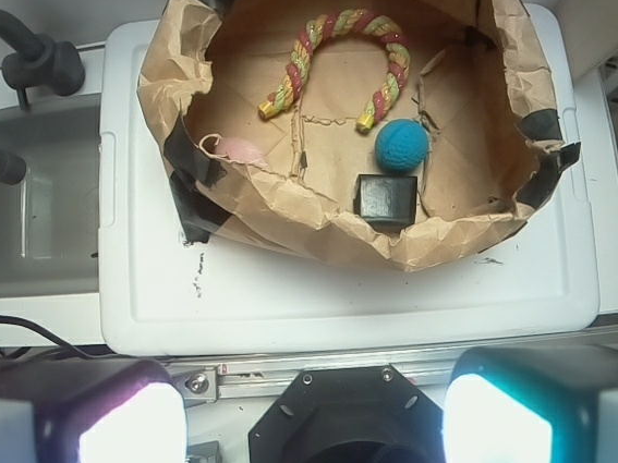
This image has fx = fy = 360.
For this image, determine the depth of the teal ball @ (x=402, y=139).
The teal ball @ (x=402, y=139) sits about 10 inches away.
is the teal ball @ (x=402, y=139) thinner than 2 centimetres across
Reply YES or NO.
NO.
